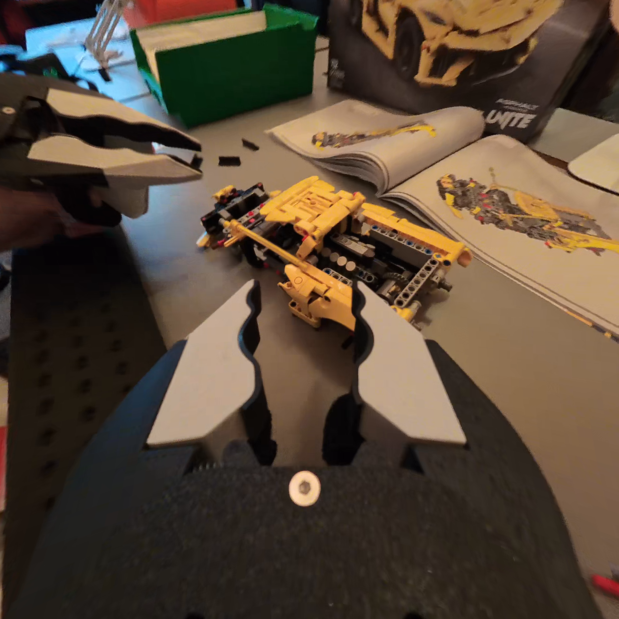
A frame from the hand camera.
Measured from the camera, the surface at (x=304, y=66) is 48.0cm away.
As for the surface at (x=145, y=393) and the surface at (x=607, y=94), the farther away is the surface at (x=607, y=94).
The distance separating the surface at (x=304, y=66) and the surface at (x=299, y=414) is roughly 60.1cm.
